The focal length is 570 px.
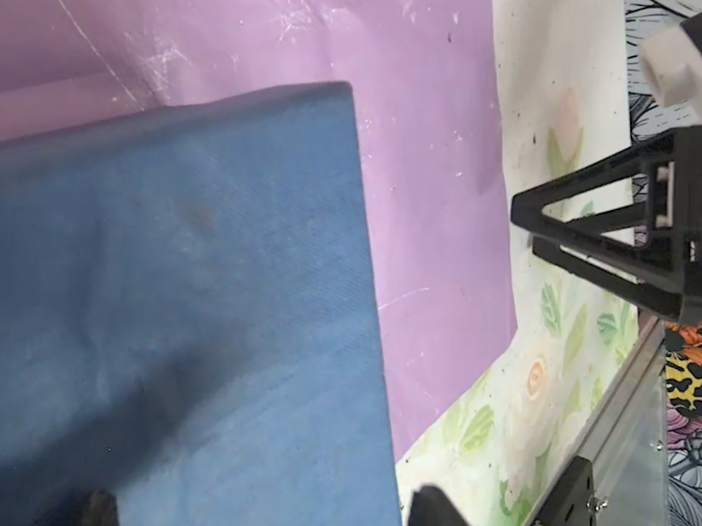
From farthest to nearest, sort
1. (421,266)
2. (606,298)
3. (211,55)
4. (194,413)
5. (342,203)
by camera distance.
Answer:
1. (606,298)
2. (421,266)
3. (211,55)
4. (342,203)
5. (194,413)

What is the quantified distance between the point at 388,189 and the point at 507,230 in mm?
121

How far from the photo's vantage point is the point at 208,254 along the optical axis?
103 millimetres

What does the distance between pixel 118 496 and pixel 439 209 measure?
228 mm

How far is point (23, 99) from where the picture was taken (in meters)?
0.139

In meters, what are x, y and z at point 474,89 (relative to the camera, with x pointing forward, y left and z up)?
(0.312, -0.064, 0.088)

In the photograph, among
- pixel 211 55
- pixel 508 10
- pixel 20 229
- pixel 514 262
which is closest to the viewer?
pixel 20 229

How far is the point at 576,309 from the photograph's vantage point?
45.7 centimetres

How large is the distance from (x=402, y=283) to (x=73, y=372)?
207 millimetres

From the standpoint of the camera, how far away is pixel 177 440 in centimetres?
10.5

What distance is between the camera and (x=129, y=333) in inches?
3.67

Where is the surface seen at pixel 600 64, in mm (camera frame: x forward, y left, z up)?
(443, -180, 139)

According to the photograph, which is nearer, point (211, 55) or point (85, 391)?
point (85, 391)

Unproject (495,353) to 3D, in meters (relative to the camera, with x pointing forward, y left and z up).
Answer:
(0.365, -0.082, -0.047)

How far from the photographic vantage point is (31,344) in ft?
0.265

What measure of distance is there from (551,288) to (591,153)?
0.104 metres

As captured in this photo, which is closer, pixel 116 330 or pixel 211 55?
pixel 116 330

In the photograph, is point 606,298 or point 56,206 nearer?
point 56,206

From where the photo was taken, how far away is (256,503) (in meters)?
0.123

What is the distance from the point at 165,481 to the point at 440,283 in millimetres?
222

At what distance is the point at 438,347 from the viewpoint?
31.5 cm

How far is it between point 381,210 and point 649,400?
47.2cm

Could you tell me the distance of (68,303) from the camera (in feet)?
0.276
